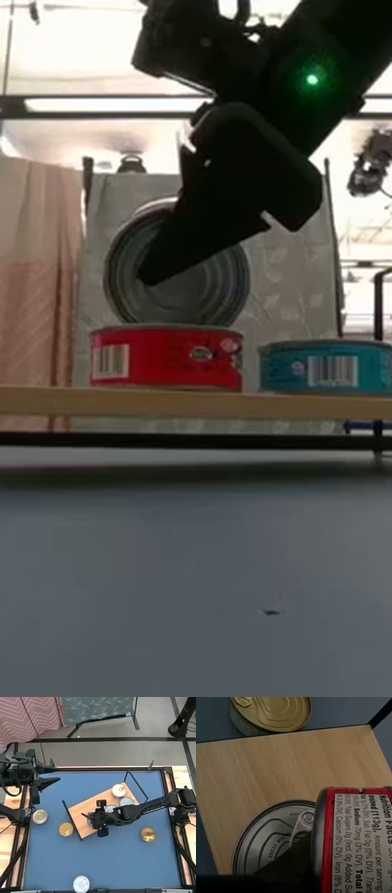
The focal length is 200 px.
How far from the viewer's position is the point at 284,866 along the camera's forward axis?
65 millimetres

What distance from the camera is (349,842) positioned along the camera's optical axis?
6.7 cm

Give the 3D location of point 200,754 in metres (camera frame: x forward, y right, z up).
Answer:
(0.166, -0.067, 0.030)

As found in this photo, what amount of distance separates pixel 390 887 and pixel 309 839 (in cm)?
3.8

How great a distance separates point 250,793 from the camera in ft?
0.542

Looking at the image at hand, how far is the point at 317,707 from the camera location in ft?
0.906

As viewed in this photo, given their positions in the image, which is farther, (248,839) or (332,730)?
(332,730)

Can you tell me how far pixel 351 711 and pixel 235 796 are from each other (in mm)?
222

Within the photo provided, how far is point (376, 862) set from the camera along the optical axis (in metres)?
0.061

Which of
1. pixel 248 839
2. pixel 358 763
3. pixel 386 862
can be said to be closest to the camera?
pixel 386 862

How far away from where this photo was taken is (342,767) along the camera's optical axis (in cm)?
20.3

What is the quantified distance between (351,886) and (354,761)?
0.170m

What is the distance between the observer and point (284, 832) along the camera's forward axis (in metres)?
0.133

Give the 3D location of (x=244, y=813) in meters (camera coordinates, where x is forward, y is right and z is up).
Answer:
(0.159, -0.035, -0.014)

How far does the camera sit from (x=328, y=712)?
279 mm

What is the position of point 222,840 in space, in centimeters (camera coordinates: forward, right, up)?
(14.9, -4.7, -3.1)

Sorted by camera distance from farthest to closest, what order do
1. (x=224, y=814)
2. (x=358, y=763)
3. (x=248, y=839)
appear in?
(x=358, y=763)
(x=224, y=814)
(x=248, y=839)

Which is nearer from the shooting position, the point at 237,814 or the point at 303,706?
the point at 237,814

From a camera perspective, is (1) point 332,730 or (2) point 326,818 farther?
(1) point 332,730

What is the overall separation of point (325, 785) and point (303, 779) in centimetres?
2.2

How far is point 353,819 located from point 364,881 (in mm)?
22

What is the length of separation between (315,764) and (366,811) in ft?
0.411

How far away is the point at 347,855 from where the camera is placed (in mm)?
64
